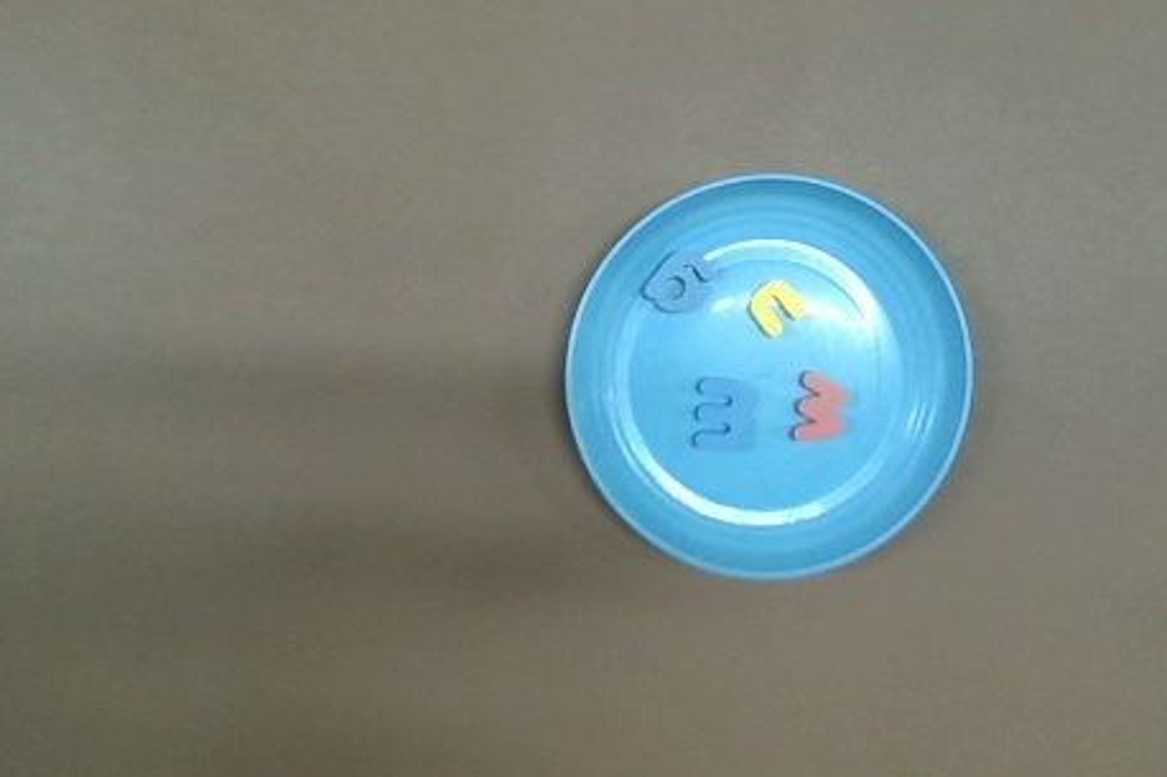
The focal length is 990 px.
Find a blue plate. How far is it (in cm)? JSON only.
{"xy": [773, 355], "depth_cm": 49.7}
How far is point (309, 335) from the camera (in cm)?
50.4
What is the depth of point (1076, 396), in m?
0.502
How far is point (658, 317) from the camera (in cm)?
49.5
